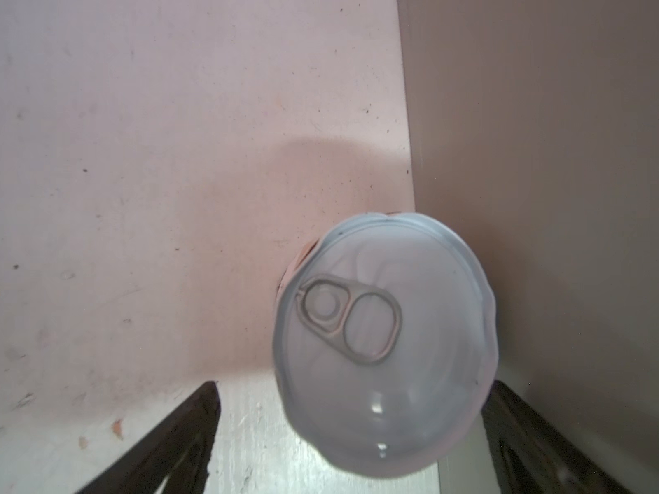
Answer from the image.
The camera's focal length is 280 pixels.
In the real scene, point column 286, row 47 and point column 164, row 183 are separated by 4 in, point to point.
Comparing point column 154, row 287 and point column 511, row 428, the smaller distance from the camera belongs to point column 511, row 428.
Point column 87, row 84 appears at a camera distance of 5 in.
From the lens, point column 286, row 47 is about 6 in away.
